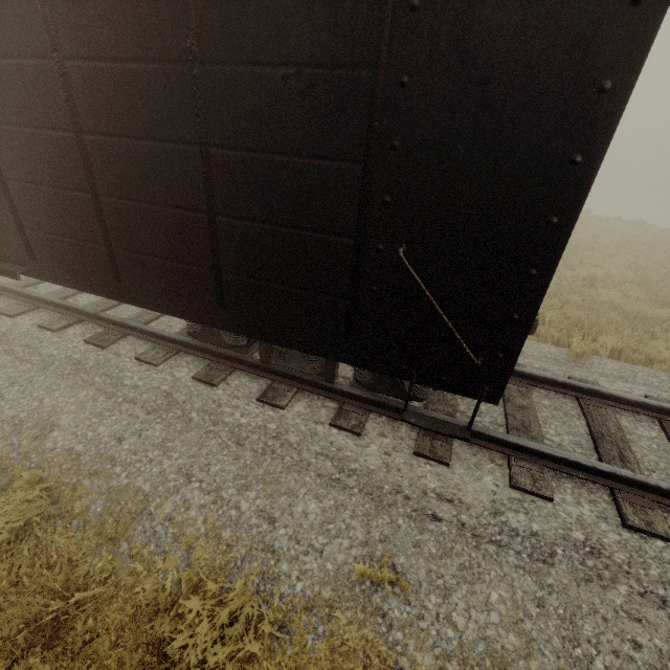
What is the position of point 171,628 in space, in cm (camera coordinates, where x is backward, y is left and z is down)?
(-247, 121, 217)

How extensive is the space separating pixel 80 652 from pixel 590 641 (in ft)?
12.7

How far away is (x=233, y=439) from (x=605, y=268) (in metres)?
12.9

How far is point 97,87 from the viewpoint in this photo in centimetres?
271

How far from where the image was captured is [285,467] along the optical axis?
3.60m

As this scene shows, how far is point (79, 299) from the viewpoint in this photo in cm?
618

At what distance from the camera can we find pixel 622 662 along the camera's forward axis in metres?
2.41

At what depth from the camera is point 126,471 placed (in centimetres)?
344

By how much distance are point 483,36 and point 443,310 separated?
161cm

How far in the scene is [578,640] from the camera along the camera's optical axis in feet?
8.21

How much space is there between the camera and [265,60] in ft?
7.22

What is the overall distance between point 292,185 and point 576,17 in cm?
180

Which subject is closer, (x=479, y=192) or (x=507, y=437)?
(x=479, y=192)

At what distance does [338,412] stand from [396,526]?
1.36 m

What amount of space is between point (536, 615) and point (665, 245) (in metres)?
21.2

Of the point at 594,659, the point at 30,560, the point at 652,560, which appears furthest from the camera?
the point at 30,560

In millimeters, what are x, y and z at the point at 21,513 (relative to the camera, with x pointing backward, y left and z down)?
(-3100, 2901, 1652)

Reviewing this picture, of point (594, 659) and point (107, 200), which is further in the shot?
point (107, 200)

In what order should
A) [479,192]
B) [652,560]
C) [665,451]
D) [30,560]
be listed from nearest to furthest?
[479,192]
[652,560]
[30,560]
[665,451]

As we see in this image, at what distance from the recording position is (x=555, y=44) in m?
1.71

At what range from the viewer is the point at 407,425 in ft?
13.3

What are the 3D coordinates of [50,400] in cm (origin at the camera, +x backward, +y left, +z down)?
(-418, 354, 82)

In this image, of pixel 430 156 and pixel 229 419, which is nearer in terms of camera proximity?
pixel 430 156
